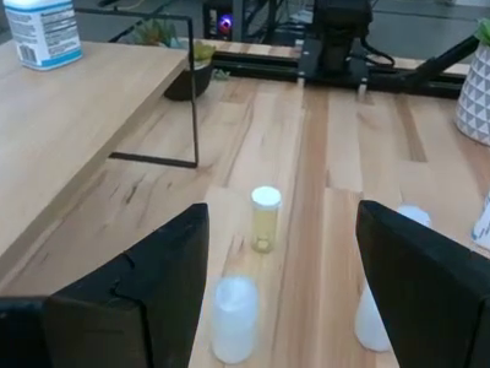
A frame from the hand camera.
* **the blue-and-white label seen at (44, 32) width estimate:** 5.3 cm
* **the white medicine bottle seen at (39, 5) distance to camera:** 33.0 cm
